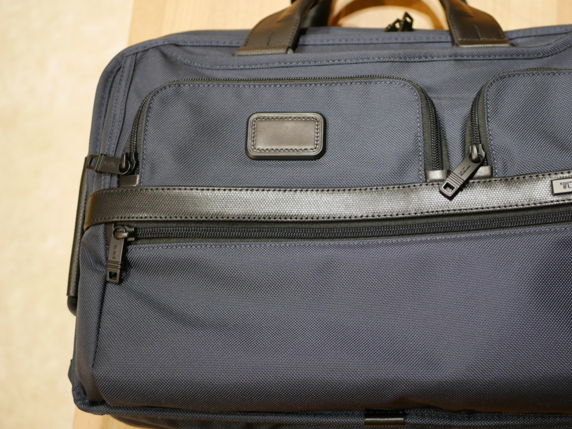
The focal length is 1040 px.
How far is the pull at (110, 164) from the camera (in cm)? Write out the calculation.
Edge pixels: (84, 166), (136, 162)
Actual span ≈ 3.8 cm
Span in pixels = √((136 - 84)² + (166 - 162)²) = 52 px
Depth = focal length × actual span / span in pixels = 1040 × 3.8 / 52 = 76.0 cm
